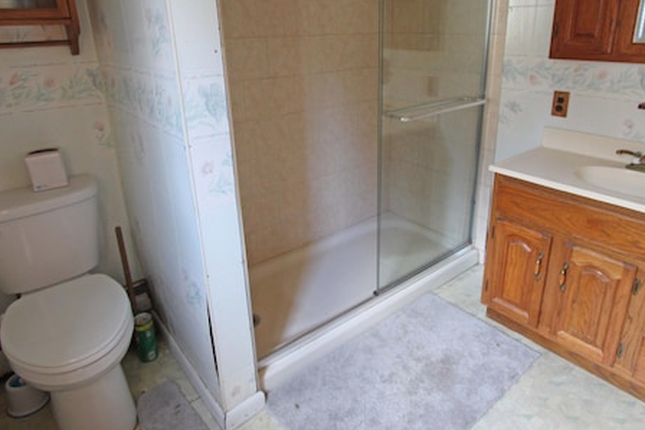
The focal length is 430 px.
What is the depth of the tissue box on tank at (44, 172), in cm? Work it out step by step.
Edges: (41, 149), (51, 189)
Physical size: about 15.5 cm
Size in the image = sqrt((51 - 41)^2 + (189 - 149)^2) = 41 px
Distance = focal length * physical size / size in the image = 430 * 15.5 / 41 = 162.6 cm
